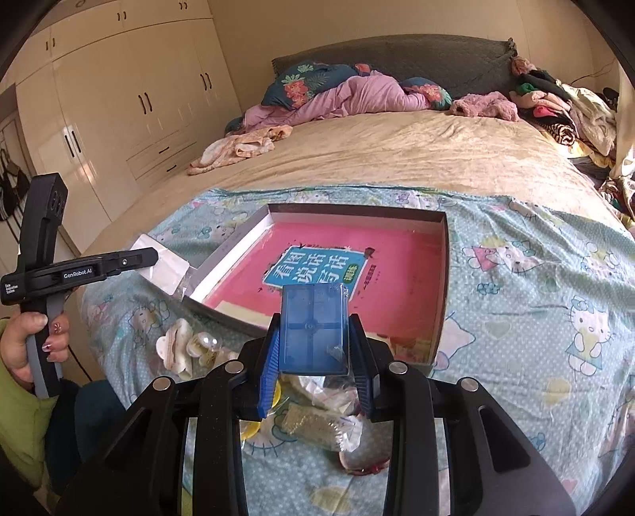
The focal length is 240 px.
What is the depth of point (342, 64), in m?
1.256
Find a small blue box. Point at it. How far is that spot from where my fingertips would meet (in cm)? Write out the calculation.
Where the fingertips would meet: at (317, 328), depth ≈ 12.9 cm
Small blue box: at (314, 321), depth ≈ 10.6 cm
Forward = object depth − fingertip depth = 10.6 − 12.9 = -2.3 cm
Right of the fingertips ≈ -0.2 cm
Down from the fingertips ≈ -1.0 cm
Distance = √(forward² + right² + down²) = √((-2.3)² + (-0.2)² + (-1.0)²) = 2.5 cm
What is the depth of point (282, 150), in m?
0.886
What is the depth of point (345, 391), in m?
0.178
